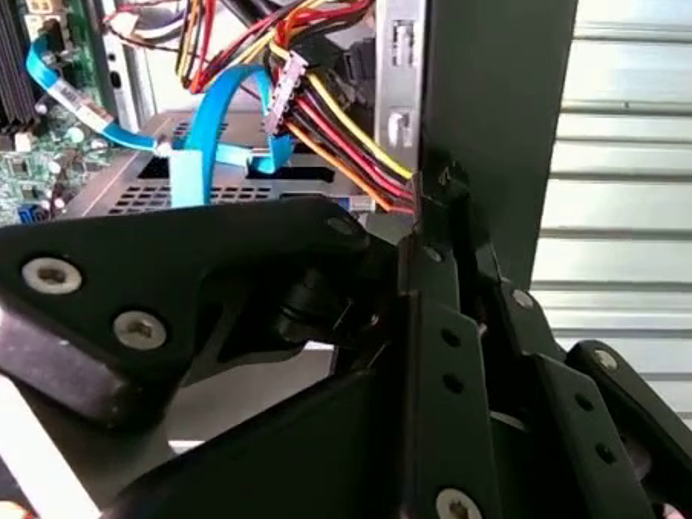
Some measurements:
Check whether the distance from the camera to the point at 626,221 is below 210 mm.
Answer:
no
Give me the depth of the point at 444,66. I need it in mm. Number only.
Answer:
155
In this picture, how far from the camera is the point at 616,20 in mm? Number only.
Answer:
309
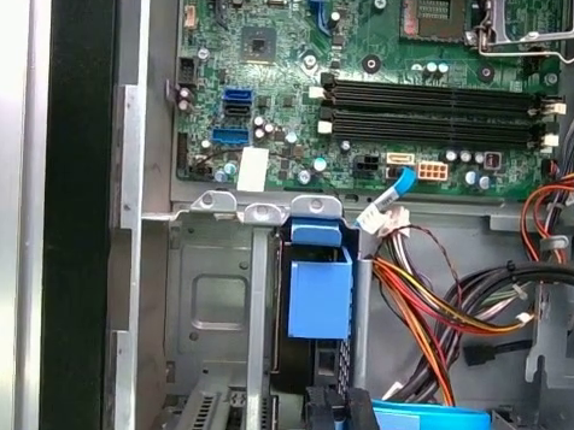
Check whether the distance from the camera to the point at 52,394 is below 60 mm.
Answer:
no
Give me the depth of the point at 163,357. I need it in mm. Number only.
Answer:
302
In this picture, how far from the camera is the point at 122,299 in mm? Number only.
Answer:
154
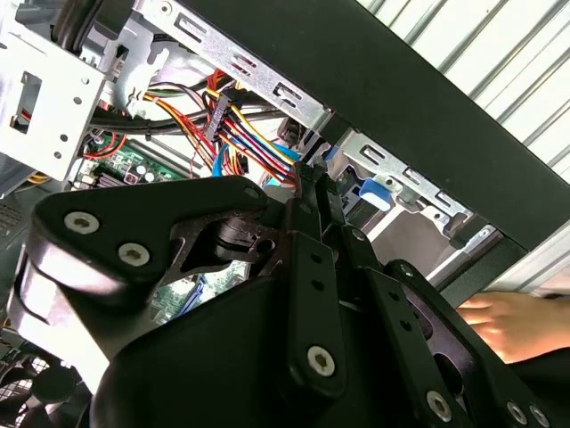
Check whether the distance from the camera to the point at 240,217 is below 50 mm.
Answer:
no
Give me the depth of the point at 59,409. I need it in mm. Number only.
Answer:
338
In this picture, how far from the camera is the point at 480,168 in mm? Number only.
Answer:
162
